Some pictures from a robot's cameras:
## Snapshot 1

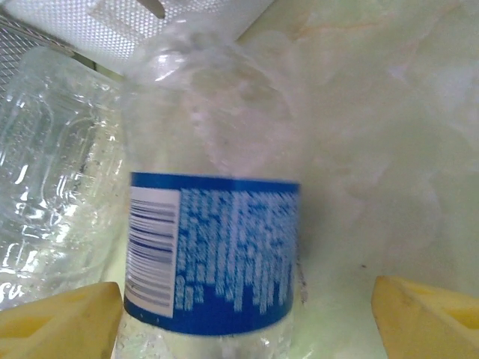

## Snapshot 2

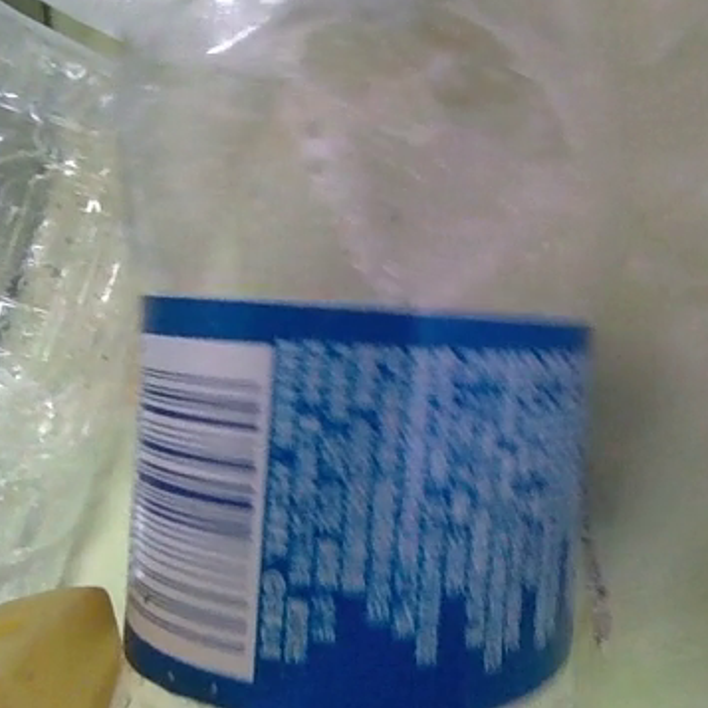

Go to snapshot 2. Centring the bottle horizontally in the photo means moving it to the right.
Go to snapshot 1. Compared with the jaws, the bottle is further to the left in the image.
